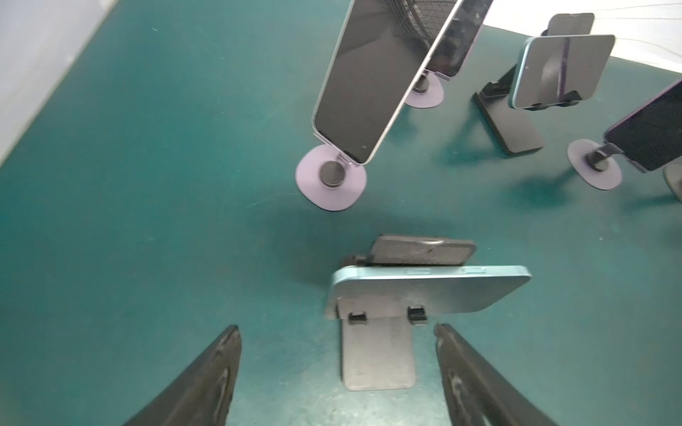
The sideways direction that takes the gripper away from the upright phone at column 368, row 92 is left.
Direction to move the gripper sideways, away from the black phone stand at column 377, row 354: left.
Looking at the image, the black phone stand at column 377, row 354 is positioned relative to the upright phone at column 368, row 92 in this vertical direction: down.
